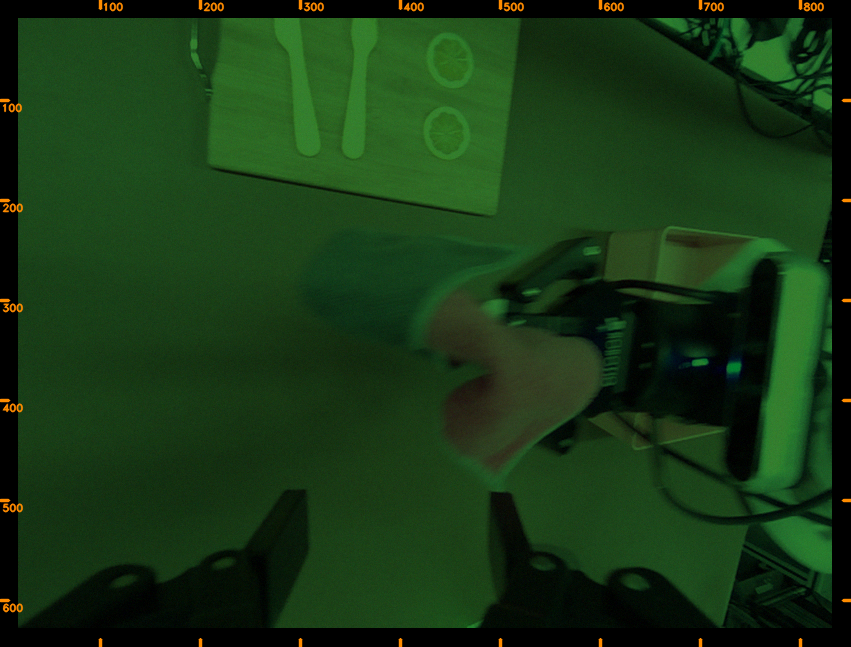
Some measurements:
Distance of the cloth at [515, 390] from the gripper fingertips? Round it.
8 centimeters
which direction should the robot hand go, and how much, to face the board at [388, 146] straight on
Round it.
3 centimeters to the left, 22 centimeters up
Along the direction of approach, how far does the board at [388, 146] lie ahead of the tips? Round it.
37 centimeters
